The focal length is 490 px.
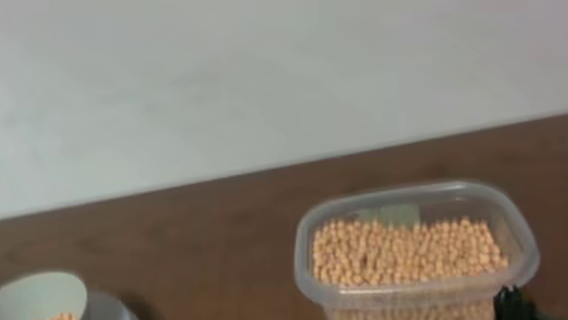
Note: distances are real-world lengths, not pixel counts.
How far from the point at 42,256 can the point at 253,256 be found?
11.45 inches

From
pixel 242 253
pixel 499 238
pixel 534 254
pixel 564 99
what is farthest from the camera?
pixel 564 99

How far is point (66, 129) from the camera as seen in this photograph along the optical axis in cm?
62.7

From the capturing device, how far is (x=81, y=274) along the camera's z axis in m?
0.53

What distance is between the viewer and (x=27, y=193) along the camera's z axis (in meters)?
0.68

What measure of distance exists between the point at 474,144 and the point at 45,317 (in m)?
0.50

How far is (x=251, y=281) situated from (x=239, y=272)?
2.1cm

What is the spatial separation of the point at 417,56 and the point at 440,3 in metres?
0.06

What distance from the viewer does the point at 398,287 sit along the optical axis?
1.023 ft

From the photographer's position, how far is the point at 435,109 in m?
0.61

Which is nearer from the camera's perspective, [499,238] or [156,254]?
[499,238]

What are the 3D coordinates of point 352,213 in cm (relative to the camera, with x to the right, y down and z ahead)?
(5.6, 4.5, 41.1)

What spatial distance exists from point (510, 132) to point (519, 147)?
3.9 centimetres

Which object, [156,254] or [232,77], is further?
[232,77]

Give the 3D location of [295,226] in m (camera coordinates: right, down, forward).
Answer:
(0.011, 0.072, 0.522)

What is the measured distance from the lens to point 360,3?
0.56 m

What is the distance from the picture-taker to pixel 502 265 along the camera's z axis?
36.0 centimetres

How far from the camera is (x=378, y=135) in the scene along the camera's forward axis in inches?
24.74

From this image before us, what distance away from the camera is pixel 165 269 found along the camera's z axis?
19.81 inches

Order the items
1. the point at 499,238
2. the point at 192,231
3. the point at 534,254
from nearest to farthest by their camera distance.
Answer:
1. the point at 534,254
2. the point at 499,238
3. the point at 192,231

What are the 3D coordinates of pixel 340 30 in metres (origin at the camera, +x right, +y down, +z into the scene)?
(0.062, -0.147, 0.569)

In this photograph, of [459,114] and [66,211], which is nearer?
[459,114]

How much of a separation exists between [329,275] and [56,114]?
0.45m
